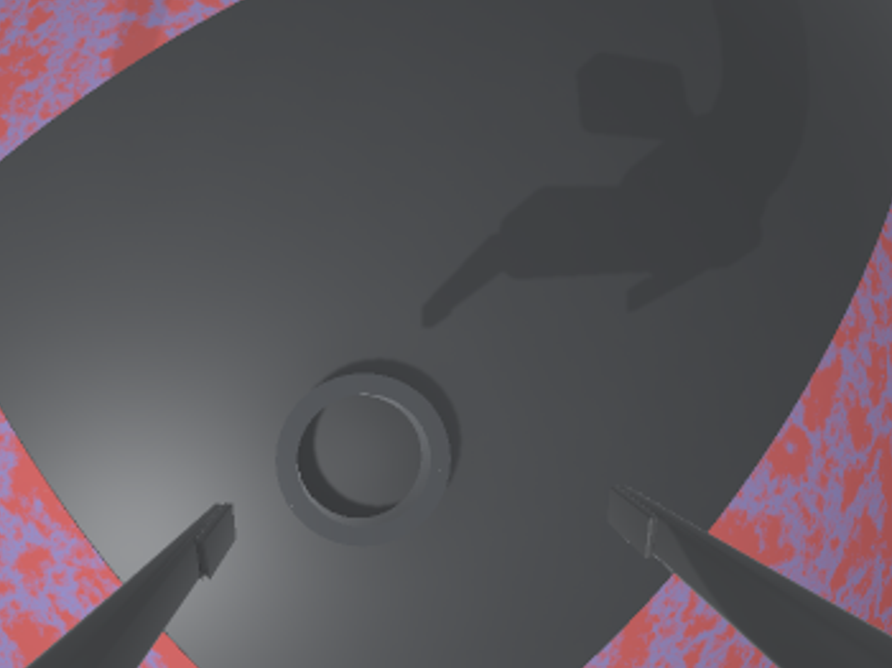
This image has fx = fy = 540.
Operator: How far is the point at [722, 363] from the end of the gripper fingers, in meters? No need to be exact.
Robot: 0.35 meters.
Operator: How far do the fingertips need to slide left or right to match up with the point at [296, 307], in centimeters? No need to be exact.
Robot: Left 6 centimeters.
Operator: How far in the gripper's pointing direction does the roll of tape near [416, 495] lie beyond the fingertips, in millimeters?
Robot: 170 millimeters.
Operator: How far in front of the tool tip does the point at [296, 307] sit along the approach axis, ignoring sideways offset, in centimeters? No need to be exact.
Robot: 20 centimeters.
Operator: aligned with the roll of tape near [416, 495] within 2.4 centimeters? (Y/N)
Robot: N.
